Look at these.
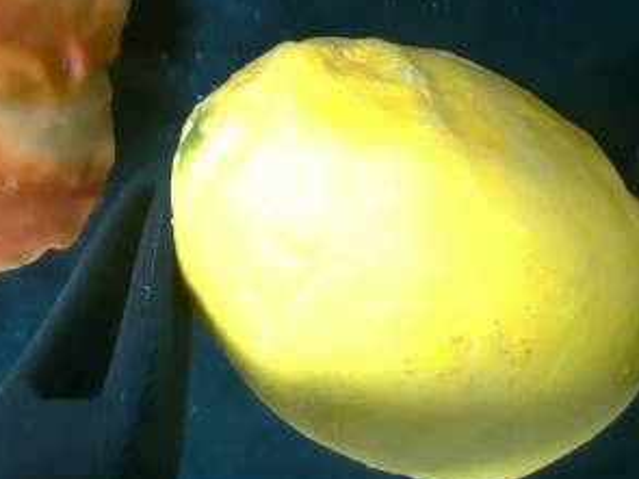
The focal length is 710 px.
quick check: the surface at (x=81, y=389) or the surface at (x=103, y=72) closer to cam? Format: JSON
{"estimate": "surface at (x=81, y=389)"}
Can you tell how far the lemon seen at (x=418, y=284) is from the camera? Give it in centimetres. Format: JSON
{"estimate_cm": 8.6}
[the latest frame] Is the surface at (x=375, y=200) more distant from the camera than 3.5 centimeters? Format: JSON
{"estimate": true}
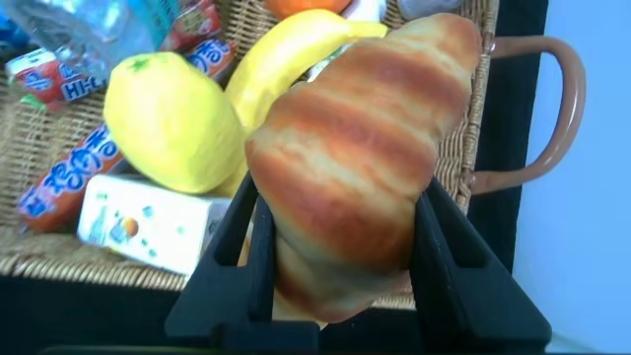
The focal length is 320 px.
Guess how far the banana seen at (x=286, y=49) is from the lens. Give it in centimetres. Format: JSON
{"estimate_cm": 21.3}
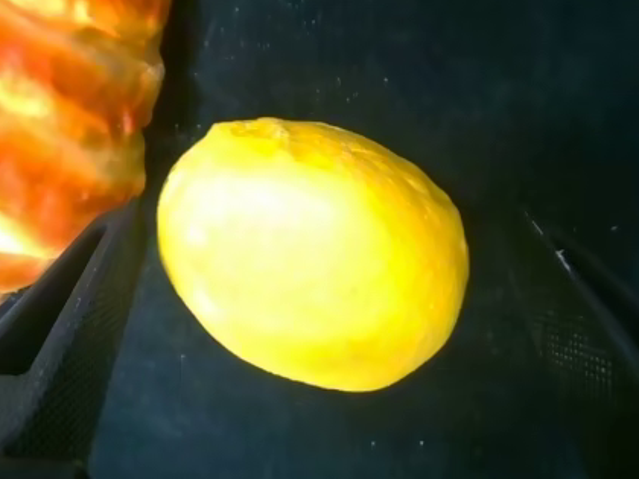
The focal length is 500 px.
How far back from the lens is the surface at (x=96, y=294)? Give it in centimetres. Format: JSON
{"estimate_cm": 9.2}
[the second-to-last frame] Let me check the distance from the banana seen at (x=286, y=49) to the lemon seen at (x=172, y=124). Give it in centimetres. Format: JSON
{"estimate_cm": 10.2}
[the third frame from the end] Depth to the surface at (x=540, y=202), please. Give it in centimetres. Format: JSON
{"estimate_cm": 8.7}
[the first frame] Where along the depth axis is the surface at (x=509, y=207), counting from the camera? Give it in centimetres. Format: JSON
{"estimate_cm": 8.5}
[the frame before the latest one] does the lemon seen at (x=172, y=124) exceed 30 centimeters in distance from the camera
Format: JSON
{"estimate": false}
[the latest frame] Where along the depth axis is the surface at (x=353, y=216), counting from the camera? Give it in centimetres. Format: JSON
{"estimate_cm": 10.1}
